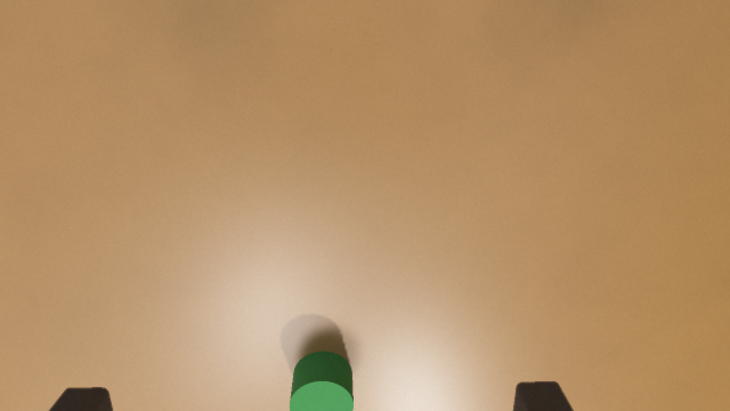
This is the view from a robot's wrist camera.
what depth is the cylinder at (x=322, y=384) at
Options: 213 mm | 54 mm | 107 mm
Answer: 213 mm
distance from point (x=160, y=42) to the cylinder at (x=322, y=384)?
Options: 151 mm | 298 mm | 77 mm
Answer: 151 mm
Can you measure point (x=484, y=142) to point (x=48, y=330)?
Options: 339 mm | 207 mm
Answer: 207 mm
